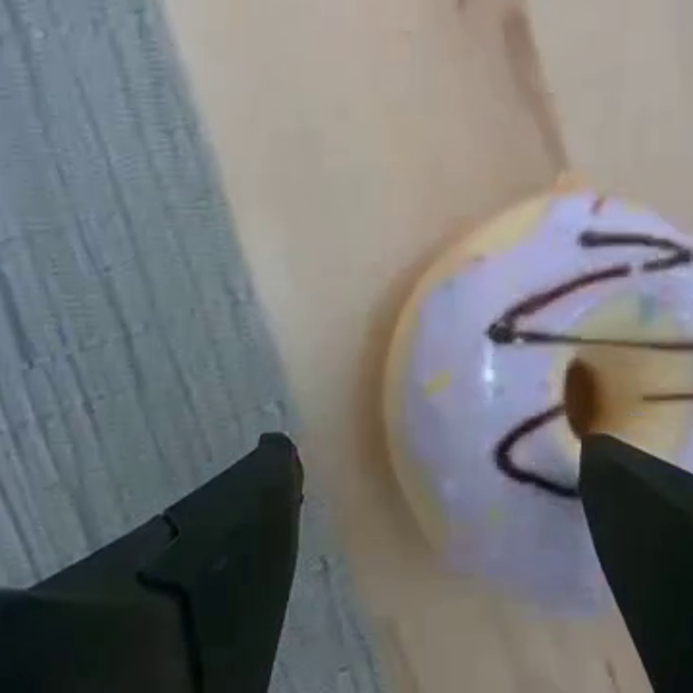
Tell me the distance from the viewpoint to the white-lilac donut at (576,282).
A) 0.119 meters
B) 0.201 meters

A)

How far must I translate sideways so my jaws align with the white-lilac donut at (576,282)?
A) left by 0.026 meters
B) right by 0.026 meters

B)

Before grasping, in my camera's picture, do I need to go up or down to point straight at the white-lilac donut at (576,282)?
A) down
B) up

B)

